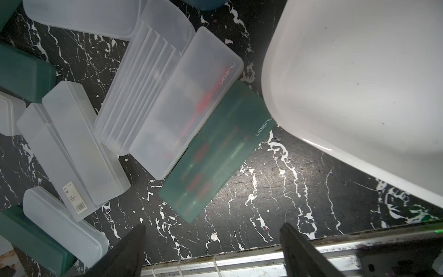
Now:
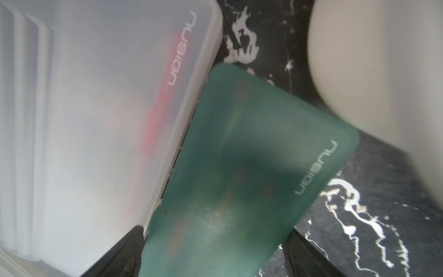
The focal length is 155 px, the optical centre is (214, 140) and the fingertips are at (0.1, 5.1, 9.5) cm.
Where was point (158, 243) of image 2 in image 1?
[193, 150]
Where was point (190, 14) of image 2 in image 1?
[233, 63]
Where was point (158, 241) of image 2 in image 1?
[193, 149]
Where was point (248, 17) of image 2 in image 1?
[253, 65]
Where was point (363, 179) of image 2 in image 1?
[291, 147]
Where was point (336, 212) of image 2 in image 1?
[277, 160]
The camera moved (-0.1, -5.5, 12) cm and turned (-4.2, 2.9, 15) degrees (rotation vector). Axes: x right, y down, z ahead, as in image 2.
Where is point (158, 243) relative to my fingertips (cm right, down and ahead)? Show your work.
In image 1: (193, 150)
Lens distortion: small
Corrected for the turn = (193, 150) rotated by (4.2, -2.9, -15) degrees = (187, 145)
Disparity in y = 145 - 243 = -98 px
Pixels from centre = 145 - 140 = 5 px
Depth = (focal length * move down - pixels from centre * move ahead) / disparity = (155 * (-5.5) - 5 * 12) / (-98) = (-852.5 - 60) / (-98) = -912.5 / (-98) = 9.3 cm
Right of the camera ≈ -3.4 cm
Down from the camera ≈ 5.8 cm
From the fingertips = (right, down, depth) - fingertips = (-3.4, 5.8, 9.3) - (0.1, 5.1, 9.5) = (-3.5, 0.7, -0.2) cm
Between the fingers? maybe
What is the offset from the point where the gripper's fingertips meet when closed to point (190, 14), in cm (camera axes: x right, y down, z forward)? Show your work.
In image 1: (233, 63)
Lens distortion: small, but non-square pixels can throw off triangulation
Depth by eye ≈ 8.1 cm
Right of the camera ≈ -1.3 cm
Down from the camera ≈ -6.1 cm
From the fingertips = (right, down, depth) - fingertips = (-1.3, -6.1, 8.1) - (0.1, 5.1, 9.5) = (-1.4, -11.2, -1.4) cm
Between the fingers? no
